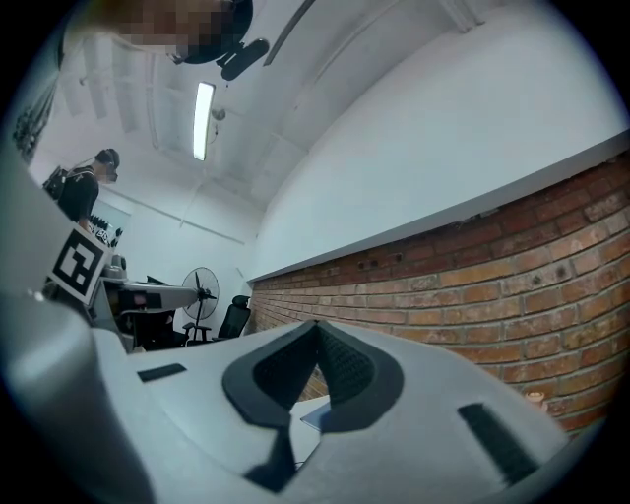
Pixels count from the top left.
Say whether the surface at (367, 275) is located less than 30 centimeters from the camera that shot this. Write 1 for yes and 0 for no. 0
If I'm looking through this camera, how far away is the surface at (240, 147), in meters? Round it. About 1.91 meters.
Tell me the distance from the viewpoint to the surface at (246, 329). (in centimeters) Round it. About 205 centimeters.
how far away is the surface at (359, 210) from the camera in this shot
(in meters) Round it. About 0.64 meters.
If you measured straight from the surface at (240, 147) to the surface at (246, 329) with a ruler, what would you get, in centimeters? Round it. About 288 centimeters.
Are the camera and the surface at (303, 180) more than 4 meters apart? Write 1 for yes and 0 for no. 0
